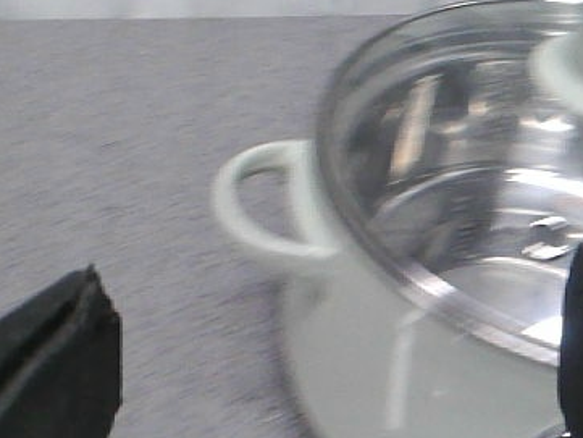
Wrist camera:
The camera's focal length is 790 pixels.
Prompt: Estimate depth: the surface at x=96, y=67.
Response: 61.3 cm

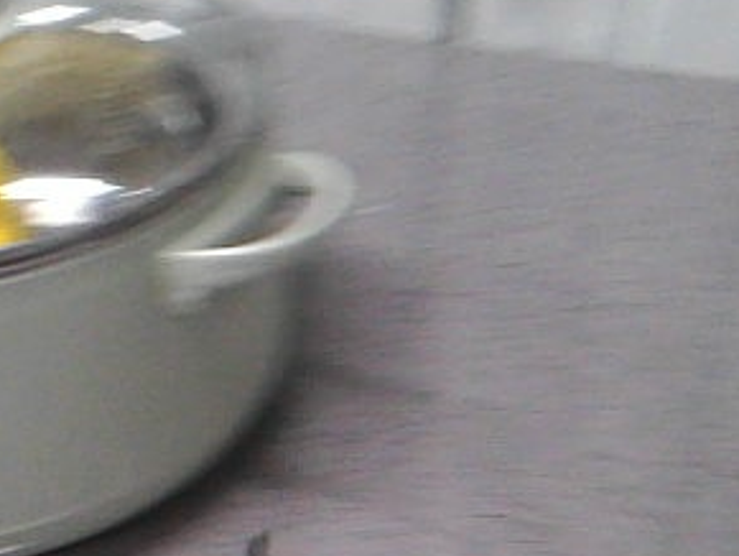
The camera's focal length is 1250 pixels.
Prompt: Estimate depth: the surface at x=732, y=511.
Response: 47.5 cm

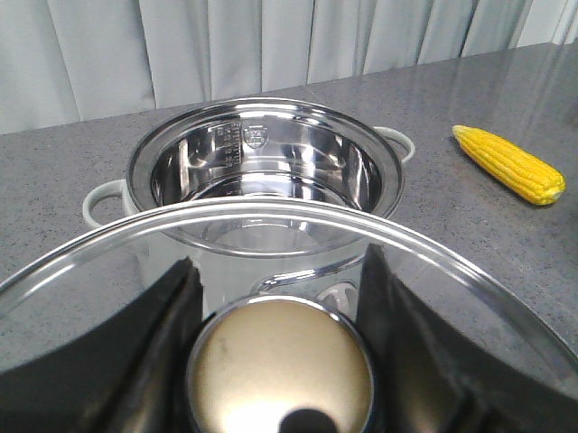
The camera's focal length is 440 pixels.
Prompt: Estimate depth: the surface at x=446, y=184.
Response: 60.0 cm

